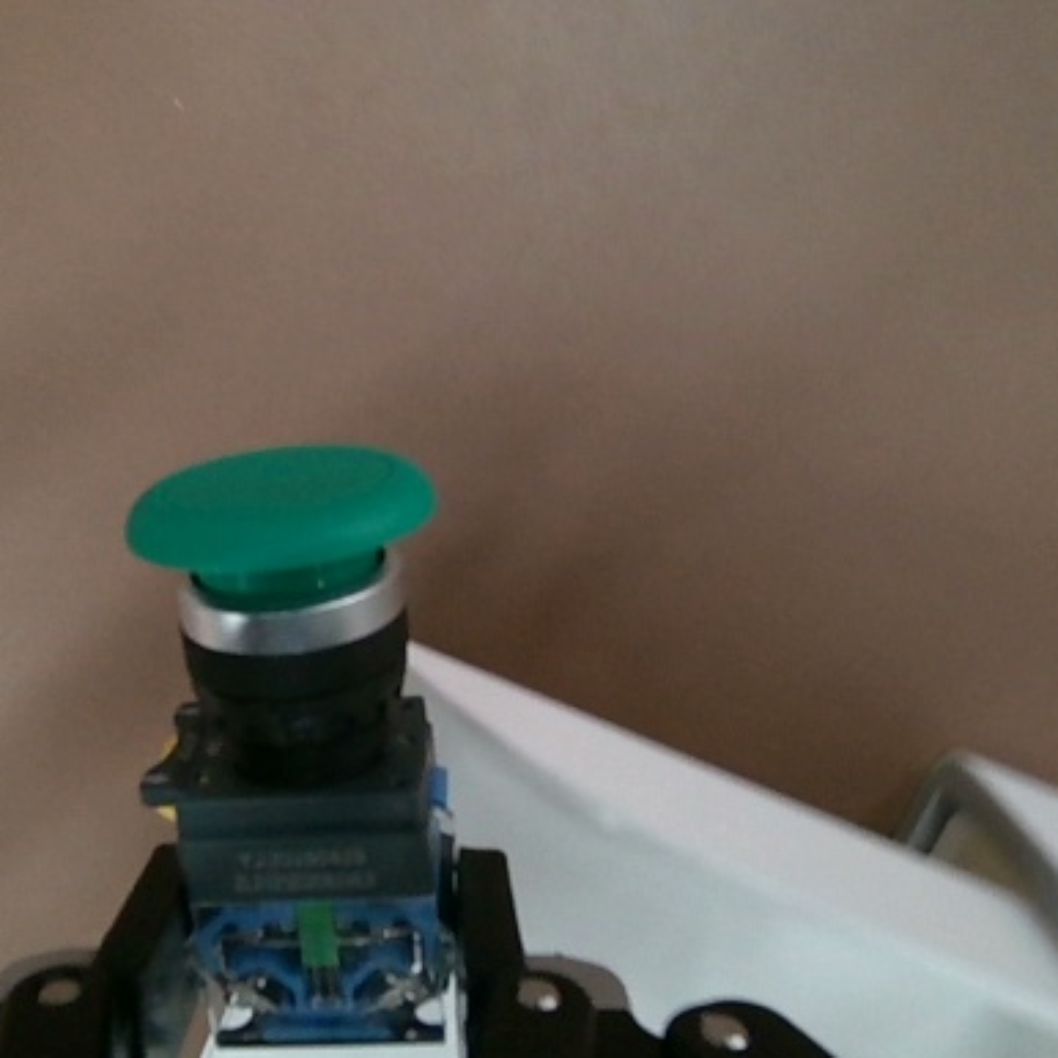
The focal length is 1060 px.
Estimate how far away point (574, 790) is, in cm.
25.8
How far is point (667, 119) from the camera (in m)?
0.32
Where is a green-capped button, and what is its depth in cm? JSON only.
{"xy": [278, 530], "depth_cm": 12.5}
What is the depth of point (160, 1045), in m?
0.13
